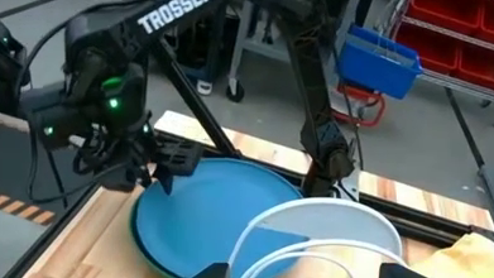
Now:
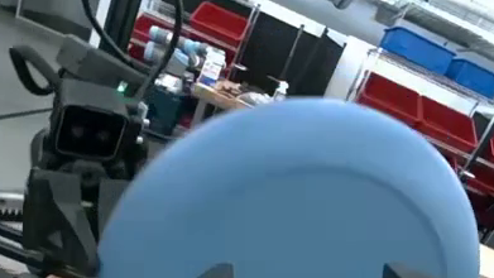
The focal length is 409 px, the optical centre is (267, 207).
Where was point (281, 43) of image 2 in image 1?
out of view
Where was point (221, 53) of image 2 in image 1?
out of view
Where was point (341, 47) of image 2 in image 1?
out of view
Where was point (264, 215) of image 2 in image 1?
moved
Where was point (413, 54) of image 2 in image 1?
out of view
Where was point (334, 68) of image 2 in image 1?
out of view
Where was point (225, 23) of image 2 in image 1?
out of view
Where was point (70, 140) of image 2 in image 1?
moved
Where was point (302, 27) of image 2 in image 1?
out of view
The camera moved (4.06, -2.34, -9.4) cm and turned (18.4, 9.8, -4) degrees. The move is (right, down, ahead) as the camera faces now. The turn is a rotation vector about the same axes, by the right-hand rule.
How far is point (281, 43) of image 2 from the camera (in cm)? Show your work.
Match in image 1: out of view, so can't triangulate
Estimated depth ≈ 433.8 cm
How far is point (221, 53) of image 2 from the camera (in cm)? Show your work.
Match in image 1: out of view, so can't triangulate
Estimated depth ≈ 257.7 cm
